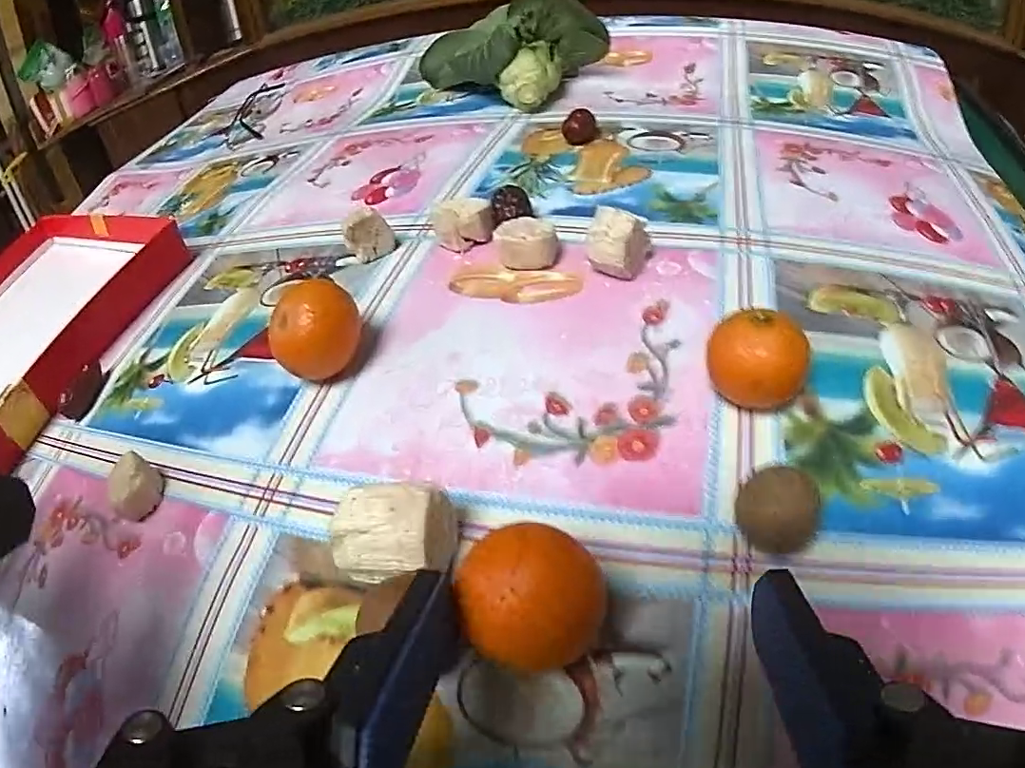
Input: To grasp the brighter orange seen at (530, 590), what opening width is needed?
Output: Approximately 3.1 cm
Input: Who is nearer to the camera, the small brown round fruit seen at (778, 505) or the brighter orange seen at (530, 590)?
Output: The brighter orange
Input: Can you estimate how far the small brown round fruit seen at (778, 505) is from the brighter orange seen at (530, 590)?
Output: Approximately 6.1 cm
